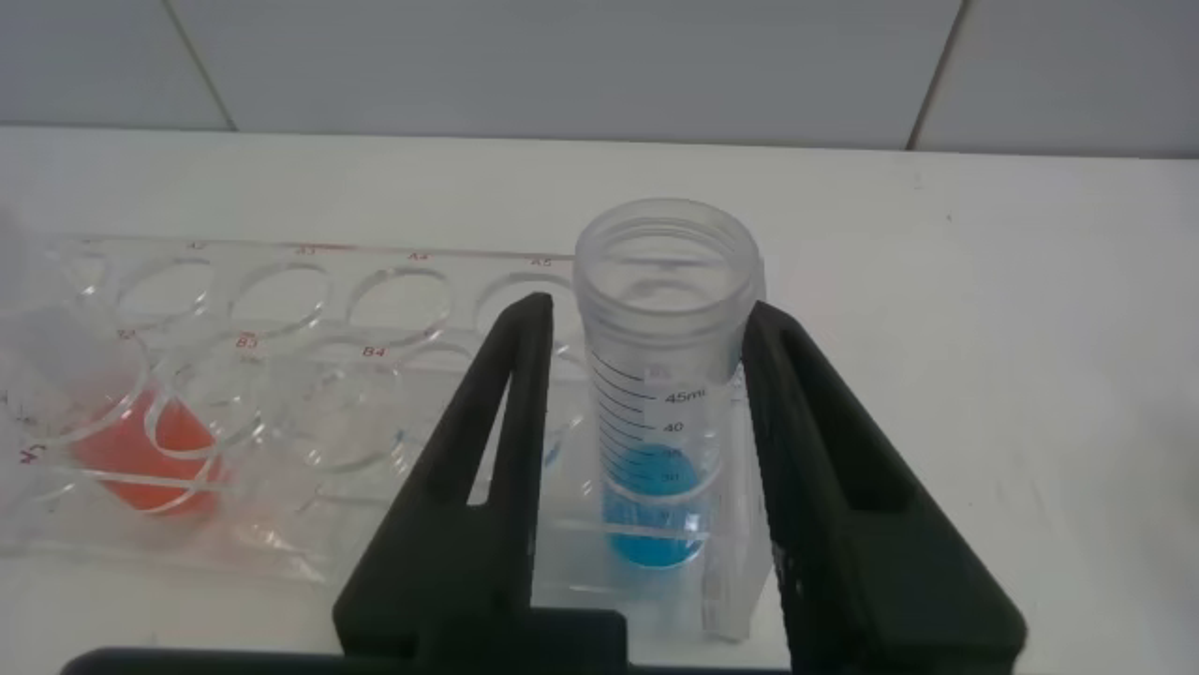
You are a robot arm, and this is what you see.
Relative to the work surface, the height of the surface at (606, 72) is 0.037 meters.
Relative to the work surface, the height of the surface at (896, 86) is 0.035 meters.
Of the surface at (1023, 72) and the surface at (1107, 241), the surface at (1107, 241) is lower.
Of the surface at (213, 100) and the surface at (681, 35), the surface at (213, 100) is lower.
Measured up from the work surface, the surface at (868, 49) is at 0.053 meters.
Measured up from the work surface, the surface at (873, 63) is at 0.046 meters.
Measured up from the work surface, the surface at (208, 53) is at 0.044 meters.
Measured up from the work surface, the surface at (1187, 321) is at 0.000 meters.
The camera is 0.187 meters above the work surface.
